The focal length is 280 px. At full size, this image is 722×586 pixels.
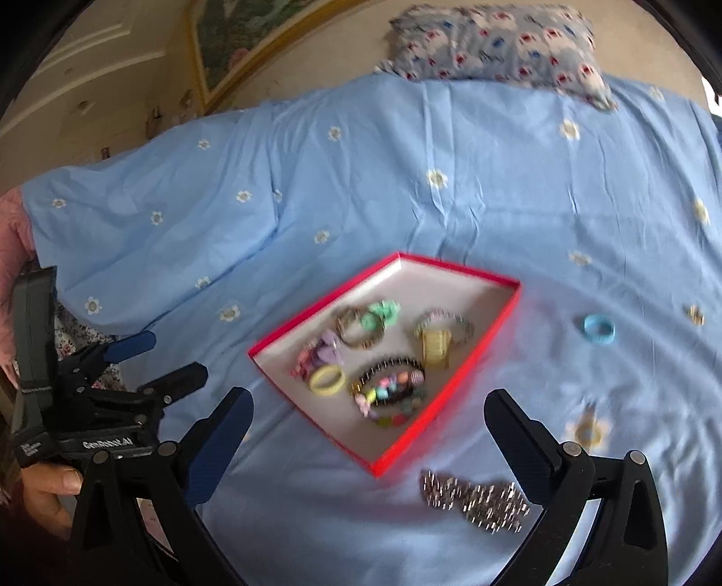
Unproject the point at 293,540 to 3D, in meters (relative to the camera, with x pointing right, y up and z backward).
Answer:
(-0.052, -0.163, -0.140)

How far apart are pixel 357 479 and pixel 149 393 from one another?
0.157 metres

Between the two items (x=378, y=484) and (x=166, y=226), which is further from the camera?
(x=166, y=226)

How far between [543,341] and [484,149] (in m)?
0.426

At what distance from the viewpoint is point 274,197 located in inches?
32.40

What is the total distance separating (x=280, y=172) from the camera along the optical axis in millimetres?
800

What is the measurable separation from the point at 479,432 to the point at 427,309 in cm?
18.7

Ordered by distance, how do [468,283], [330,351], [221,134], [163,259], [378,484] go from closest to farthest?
[378,484]
[330,351]
[468,283]
[163,259]
[221,134]

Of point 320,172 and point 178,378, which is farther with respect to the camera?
point 320,172

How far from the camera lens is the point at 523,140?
418 millimetres

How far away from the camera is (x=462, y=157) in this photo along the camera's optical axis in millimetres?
494

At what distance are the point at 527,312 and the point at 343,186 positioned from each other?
551mm

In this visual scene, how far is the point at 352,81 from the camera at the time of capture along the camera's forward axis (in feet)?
1.991

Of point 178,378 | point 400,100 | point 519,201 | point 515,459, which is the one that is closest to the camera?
point 515,459

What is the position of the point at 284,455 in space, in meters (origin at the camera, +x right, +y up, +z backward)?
(-0.071, -0.127, -0.211)

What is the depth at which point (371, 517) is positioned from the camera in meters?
0.151

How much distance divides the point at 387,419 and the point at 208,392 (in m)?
0.257

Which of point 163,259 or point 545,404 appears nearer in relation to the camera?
point 545,404

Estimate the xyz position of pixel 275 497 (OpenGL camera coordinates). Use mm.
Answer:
(-72, -149, -174)

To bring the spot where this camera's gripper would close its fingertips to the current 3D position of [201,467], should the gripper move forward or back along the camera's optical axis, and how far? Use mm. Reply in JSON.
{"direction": "back", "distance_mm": 69}

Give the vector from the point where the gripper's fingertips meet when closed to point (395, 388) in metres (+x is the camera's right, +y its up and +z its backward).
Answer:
(0.026, -0.036, -0.119)

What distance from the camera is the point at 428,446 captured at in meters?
0.193

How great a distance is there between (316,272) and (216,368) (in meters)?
0.272

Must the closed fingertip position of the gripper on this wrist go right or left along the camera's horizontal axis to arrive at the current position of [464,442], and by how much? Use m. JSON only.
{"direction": "right", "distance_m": 0.074}

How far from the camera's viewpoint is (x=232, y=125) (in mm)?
783

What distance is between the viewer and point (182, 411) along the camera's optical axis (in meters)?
0.307

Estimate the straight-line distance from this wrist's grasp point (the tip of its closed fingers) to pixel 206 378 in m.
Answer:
0.112
